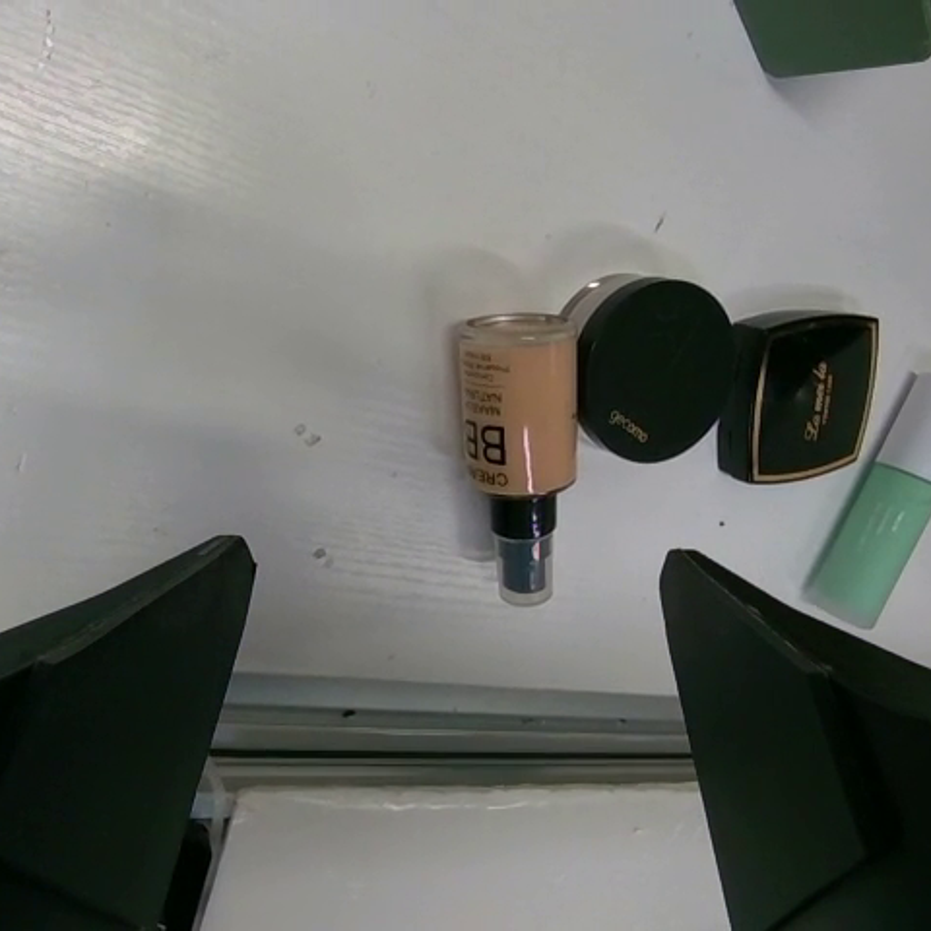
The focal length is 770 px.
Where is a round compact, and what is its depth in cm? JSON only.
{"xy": [658, 350], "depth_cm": 24.7}
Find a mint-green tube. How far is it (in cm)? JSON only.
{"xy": [877, 534], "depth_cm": 33.5}
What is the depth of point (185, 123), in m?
0.195
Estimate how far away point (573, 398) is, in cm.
23.6
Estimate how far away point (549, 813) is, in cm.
32.1
